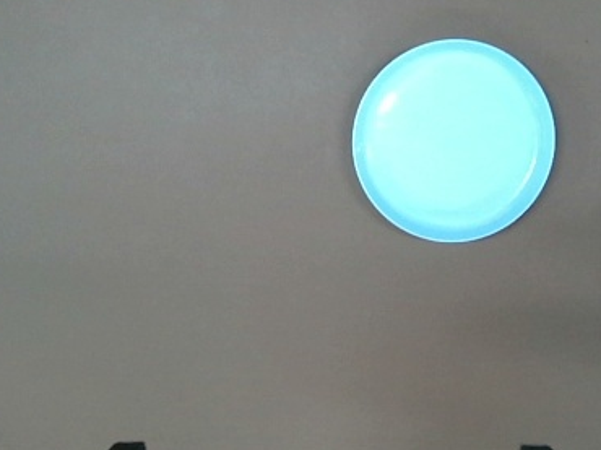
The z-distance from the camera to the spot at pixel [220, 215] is 65 centimetres.
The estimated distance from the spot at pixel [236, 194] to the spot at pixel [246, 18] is 17 centimetres.
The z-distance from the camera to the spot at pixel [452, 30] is 58 centimetres.
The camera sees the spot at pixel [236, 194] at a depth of 64 centimetres.
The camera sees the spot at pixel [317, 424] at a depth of 66 centimetres.
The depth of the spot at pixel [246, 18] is 62 centimetres.
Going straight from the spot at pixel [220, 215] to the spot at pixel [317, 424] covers 24 centimetres.
